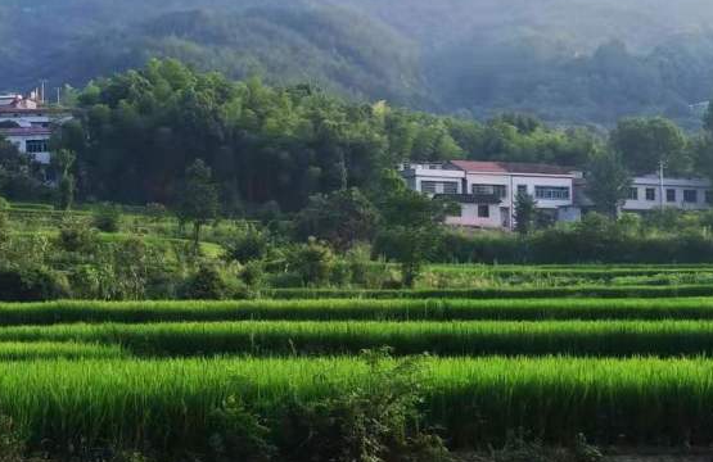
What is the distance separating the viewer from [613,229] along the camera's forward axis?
4285 cm

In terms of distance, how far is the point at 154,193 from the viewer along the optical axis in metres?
58.3

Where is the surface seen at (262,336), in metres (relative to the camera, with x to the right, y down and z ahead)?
(-1.41, 1.59, 14.98)

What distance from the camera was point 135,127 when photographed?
58213mm

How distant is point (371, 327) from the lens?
15.4 meters

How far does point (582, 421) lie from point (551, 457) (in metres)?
1.50

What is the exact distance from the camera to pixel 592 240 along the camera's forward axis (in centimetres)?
4275

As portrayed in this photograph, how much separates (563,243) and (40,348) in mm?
32650

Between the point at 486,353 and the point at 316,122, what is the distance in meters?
44.1

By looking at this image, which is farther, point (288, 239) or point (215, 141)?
point (215, 141)

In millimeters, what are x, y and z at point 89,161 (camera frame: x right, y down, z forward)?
(-15649, -4119, 57609)

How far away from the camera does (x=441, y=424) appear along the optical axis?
10.3 metres

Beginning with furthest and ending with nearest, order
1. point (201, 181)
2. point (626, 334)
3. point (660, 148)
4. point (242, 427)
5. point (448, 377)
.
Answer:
point (660, 148) → point (201, 181) → point (626, 334) → point (448, 377) → point (242, 427)

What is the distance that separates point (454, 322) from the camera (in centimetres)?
1610

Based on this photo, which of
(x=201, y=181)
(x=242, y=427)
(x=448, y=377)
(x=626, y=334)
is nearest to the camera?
(x=242, y=427)

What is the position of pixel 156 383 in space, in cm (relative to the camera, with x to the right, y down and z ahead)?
(-195, 149, 963)

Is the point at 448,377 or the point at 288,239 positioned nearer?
the point at 448,377

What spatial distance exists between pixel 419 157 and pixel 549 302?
47.9m

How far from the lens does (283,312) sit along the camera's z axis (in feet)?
62.2

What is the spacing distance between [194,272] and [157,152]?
117ft

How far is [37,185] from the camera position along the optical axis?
5148 cm

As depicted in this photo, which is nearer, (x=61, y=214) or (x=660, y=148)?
(x=61, y=214)

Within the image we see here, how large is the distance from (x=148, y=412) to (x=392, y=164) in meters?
51.3
